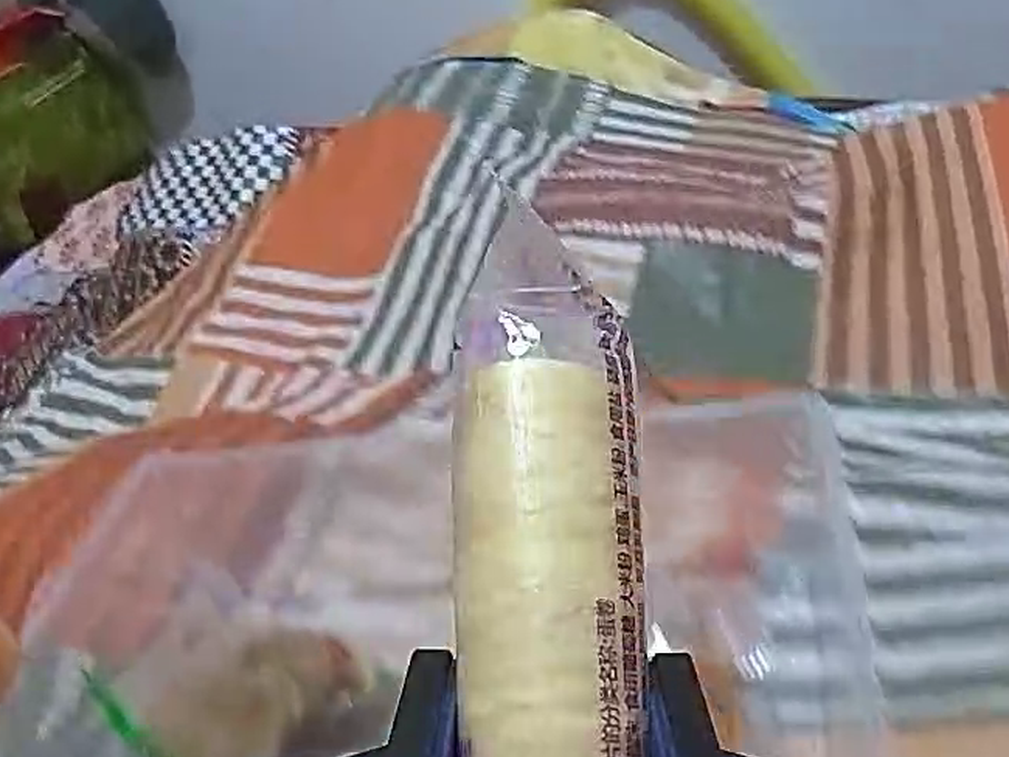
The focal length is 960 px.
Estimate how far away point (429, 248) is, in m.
0.662
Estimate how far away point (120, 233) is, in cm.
108.9
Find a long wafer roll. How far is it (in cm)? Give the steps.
Location: (547, 667)
Edge pixels: (457, 673), (643, 666)
Apparent size = sqrt((643 - 457)^2 + (673 - 666)^2) = 186 px
Actual size: about 2.1 cm
Distance from the camera = focal length * actual size / apparent size = 960 * 2.1 / 186 = 10.8 cm
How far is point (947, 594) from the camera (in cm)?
30.7
